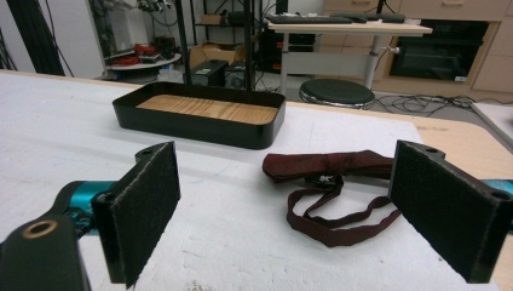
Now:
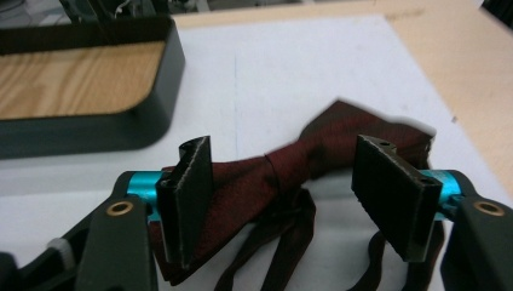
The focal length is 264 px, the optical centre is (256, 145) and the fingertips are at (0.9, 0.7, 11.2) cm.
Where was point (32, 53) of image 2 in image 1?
[204, 99]
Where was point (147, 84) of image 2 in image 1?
[267, 119]
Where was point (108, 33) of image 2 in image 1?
[246, 96]
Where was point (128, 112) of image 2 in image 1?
[259, 126]
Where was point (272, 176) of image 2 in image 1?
[326, 161]
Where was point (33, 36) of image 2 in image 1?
[206, 90]
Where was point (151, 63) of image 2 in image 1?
[267, 115]
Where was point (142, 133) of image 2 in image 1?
[259, 141]
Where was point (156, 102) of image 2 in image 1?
[271, 128]
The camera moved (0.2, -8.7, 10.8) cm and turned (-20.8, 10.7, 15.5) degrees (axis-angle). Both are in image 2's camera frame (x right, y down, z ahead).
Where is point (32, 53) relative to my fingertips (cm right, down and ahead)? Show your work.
Match in image 1: (204, 99)
Lens distortion: small
Without the rotation = (204, 99) rotated by (20.8, -10.7, -15.5) degrees = (111, 10)
Shift in x = 111 - 32 = 79 px
Pixels from centre = 111 - 256 = -145 px
Depth = (focal length * move right - pixels from centre * move ahead) / shift = (264 * 0.2 - (-145) * 10.8) / 79 = (52.8 - (-1566)) / 79 = 1618.8 / 79 = 20.5 cm
Right of the camera ≈ -17.6 cm
Down from the camera ≈ -7.2 cm
From the fingertips = (right, down, depth) - fingertips = (-17.6, -7.2, 20.5) - (0.9, 0.7, 11.2) = (-18.5, -7.9, 9.3) cm
Is that point where the fingertips would close? no
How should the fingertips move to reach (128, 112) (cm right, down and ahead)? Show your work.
Match in image 1: (259, 126)
Lens distortion: small
Without the rotation = (259, 126) rotated by (20.8, -10.7, -15.5) degrees = (187, 29)
Shift in y = 29 - 112 = -83 px
Pixels from centre = 29 - 145 = -116 px
Depth = (focal length * move down - pixels from centre * move ahead) / shift = (264 * (-8.7) - (-116) * 10.8) / (-83) = (-2296.8 - (-1252.8)) / (-83) = -1044 / (-83) = 12.6 cm
Right of the camera = (x - centre x) * depth / focal length = (128 - 256) * 12.6 / 264 = -6.1 cm
Down from the camera = (y - centre y) * depth / focal length = (112 - 145) * 12.6 / 264 = -1.6 cm
From the fingertips = (right, down, depth) - fingertips = (-6.1, -1.6, 12.6) - (0.9, 0.7, 11.2) = (-7.0, -2.3, 1.4) cm
Is that point where the fingertips would close? no
